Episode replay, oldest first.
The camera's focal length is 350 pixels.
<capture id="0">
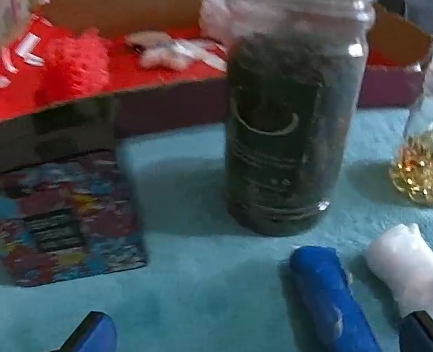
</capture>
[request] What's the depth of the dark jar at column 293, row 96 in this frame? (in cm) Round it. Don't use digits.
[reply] Twelve centimetres.
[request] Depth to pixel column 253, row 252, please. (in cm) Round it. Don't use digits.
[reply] Sixteen centimetres.
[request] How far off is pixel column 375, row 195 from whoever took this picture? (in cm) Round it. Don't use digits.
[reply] Nineteen centimetres.
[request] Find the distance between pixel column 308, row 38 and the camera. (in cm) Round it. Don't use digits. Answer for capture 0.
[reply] Eleven centimetres.
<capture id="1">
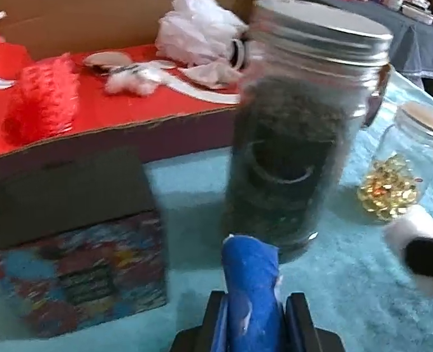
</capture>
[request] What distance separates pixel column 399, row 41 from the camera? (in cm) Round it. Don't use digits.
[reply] Eighty-nine centimetres.
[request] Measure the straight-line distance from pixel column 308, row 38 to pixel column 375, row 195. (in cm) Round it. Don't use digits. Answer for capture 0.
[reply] Twelve centimetres.
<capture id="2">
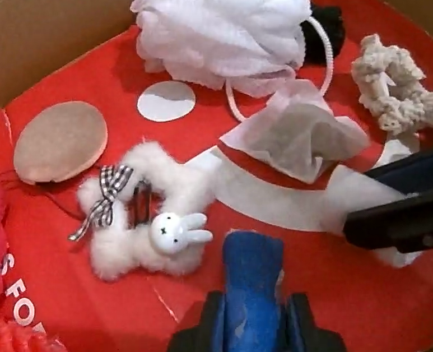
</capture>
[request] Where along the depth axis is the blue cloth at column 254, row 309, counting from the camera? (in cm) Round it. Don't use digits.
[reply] Eleven centimetres.
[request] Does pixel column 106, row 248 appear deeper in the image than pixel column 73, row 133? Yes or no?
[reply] No.
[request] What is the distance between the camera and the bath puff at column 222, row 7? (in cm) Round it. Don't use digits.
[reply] Fifteen centimetres.
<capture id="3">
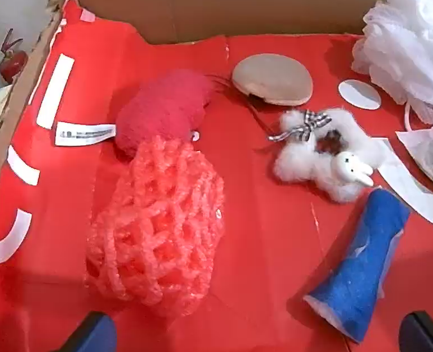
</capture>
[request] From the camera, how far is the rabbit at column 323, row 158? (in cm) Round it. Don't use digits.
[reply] Seventeen centimetres.
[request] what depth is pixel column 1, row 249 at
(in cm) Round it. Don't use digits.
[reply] Twelve centimetres.
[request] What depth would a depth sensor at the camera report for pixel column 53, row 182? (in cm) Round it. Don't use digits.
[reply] Sixteen centimetres.
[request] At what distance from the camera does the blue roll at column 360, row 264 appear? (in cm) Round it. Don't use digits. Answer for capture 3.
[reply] Thirteen centimetres.
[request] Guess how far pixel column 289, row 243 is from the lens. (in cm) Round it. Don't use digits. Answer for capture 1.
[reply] Seventeen centimetres.
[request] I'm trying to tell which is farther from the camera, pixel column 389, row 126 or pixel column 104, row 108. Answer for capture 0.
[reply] Pixel column 389, row 126.
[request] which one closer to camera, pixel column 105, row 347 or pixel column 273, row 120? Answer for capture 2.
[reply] Pixel column 105, row 347.
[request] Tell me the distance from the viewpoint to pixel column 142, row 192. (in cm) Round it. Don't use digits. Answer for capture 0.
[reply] Nineteen centimetres.
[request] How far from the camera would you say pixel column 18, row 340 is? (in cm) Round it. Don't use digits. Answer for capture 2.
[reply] Ten centimetres.
